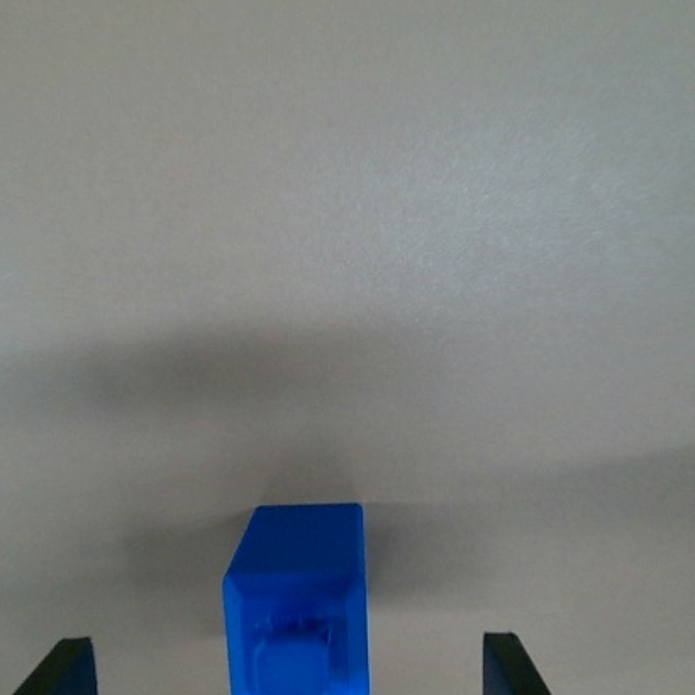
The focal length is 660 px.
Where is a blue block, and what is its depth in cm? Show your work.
Position in the image: (297, 573)
Opposite edges: (224, 606), (366, 603)
Apparent size = √((366 − 224)² + (606 − 603)²) = 142 px
True size ≈ 4.3 cm
Depth = focal length × true size ÷ apparent size = 660 × 4.3 ÷ 142 = 20.0 cm
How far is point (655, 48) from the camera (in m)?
0.23
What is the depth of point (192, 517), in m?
0.27
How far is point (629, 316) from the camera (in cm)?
25.0
